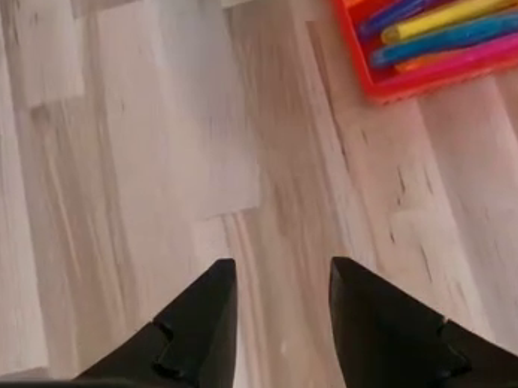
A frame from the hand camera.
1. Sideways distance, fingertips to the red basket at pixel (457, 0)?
right: 10.5cm
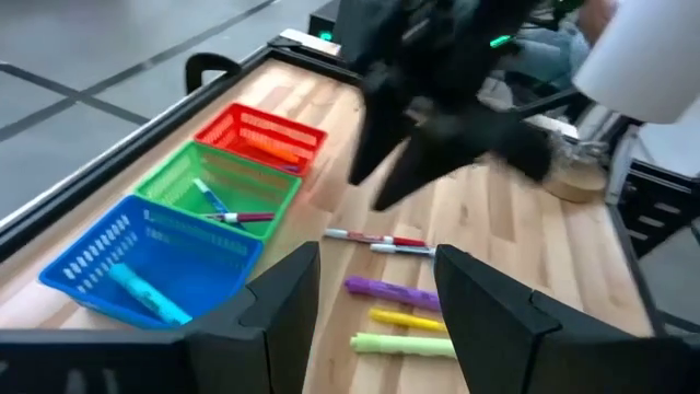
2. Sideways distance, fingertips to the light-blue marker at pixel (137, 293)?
left: 21.7cm
